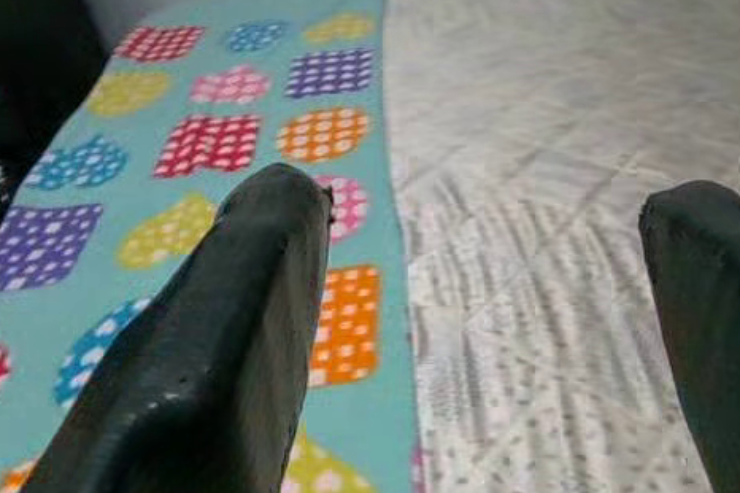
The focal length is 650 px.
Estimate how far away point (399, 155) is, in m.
0.82
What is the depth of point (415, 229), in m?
0.70
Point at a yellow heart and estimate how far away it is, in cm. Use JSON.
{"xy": [121, 94], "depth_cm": 99.7}
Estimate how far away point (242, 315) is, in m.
0.06
